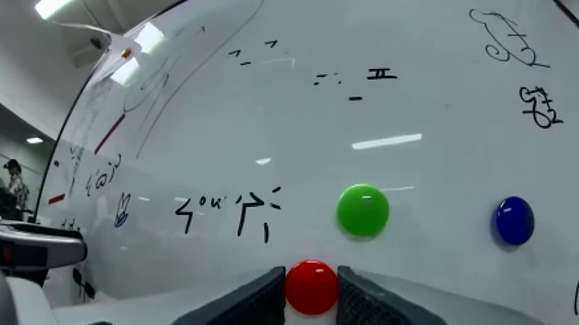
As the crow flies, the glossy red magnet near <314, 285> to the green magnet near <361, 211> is 50 mm.
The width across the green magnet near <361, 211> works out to 29 mm.
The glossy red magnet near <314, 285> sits 104 mm from the camera.
